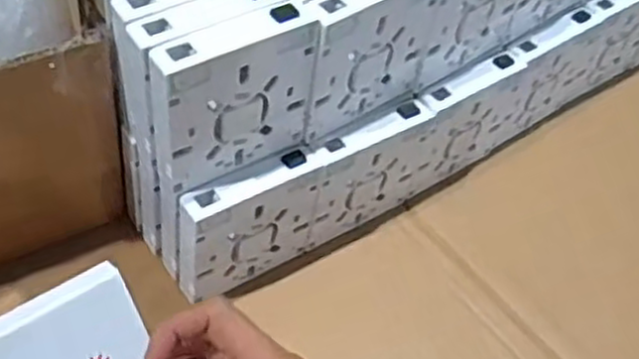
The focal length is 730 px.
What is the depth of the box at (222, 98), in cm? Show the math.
Edges: (313, 16), (164, 195)
Real size ≈ 12.2 cm
Size in pixels = √((313 − 164)² + (195 − 16)²) = 233 px
Depth = focal length × real size / size in pixels = 730 × 12.2 / 233 = 38.2 cm
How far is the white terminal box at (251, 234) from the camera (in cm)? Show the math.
Edges: (316, 152), (190, 300)
Real size ≈ 11.7 cm
Size in pixels = √((316 − 190)² + (300 − 152)²) = 194 px
Depth = focal length × real size / size in pixels = 730 × 11.7 / 194 = 44.0 cm
